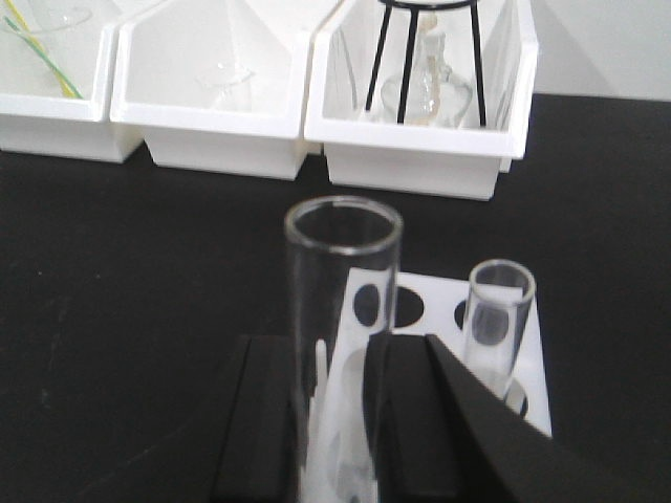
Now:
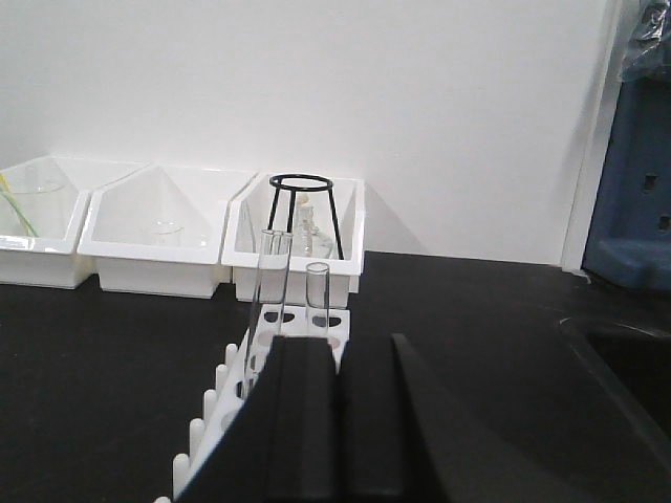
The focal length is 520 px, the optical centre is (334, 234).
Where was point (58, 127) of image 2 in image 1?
out of view
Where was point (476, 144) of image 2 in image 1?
out of view
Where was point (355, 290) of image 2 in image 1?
[508, 169]
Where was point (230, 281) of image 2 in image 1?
[320, 152]
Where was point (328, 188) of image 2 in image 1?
[471, 3]
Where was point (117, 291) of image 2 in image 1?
[175, 168]
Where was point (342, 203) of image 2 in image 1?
[487, 20]
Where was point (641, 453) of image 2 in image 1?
out of view
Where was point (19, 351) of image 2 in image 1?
[43, 269]
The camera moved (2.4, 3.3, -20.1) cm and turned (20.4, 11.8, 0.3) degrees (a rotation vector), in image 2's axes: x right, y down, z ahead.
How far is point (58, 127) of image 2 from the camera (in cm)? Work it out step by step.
Match in image 1: out of view, so can't triangulate
Depth ≈ 76.9 cm
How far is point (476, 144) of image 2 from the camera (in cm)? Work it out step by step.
Match in image 1: out of view, so can't triangulate
Depth ≈ 75.4 cm
